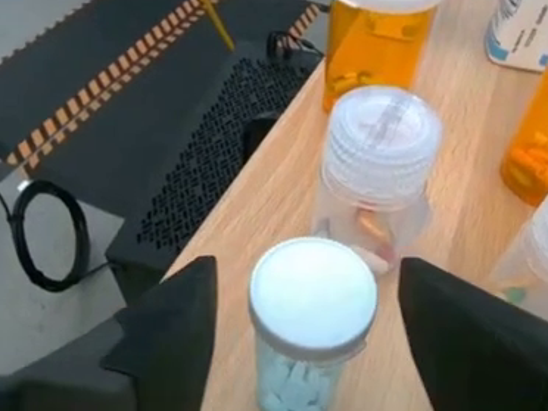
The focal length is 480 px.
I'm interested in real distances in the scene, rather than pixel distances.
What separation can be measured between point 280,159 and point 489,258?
8.9 centimetres

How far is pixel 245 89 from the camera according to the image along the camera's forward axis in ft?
3.025

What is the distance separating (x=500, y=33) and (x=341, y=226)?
16.7 cm

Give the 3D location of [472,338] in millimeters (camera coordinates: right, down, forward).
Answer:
(31, 21, 76)

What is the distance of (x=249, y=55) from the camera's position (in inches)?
39.04

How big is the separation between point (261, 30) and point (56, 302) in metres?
1.433

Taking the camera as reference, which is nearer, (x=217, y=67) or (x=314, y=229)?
(x=314, y=229)

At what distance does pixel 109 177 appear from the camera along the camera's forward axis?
4.886 ft

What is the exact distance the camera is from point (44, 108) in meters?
1.707

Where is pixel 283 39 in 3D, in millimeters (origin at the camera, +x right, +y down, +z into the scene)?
(20, -353, 1009)

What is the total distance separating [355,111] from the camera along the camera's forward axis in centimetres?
13.2

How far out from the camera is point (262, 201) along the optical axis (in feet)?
0.614

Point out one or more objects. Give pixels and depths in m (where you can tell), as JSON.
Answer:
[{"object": "white cap", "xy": [313, 327], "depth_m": 0.094}, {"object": "clear ribbed-cap bottle", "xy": [380, 165]}]

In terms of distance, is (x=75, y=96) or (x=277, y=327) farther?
(x=75, y=96)

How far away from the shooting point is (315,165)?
20.1cm

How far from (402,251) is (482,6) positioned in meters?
0.207

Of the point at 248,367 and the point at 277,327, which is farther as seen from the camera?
the point at 248,367

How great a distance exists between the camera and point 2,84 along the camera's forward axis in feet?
5.892
